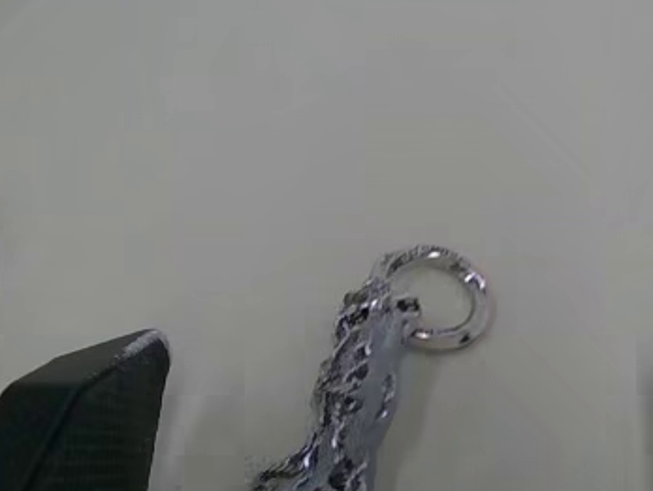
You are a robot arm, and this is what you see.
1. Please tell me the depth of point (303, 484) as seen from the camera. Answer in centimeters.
9.8 cm.
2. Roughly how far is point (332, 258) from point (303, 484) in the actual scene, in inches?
1.6 in.
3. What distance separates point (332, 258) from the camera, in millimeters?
124 mm.
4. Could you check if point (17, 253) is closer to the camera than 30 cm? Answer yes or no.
Yes.
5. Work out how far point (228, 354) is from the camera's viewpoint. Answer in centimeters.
11.3 cm.
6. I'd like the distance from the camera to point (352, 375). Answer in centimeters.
10.5 cm.
